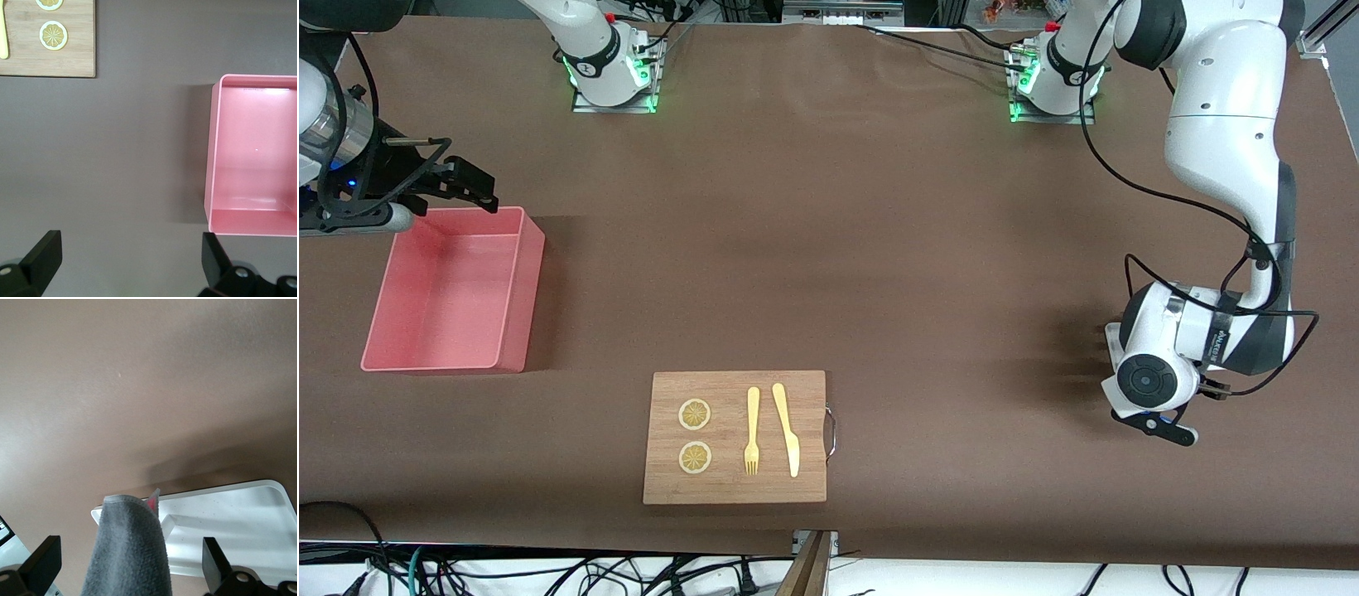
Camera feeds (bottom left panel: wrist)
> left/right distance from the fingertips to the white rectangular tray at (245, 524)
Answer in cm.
9.1 cm to the right
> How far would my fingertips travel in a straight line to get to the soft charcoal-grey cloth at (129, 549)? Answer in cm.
1.7 cm
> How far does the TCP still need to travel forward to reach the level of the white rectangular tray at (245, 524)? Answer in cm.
3.5 cm
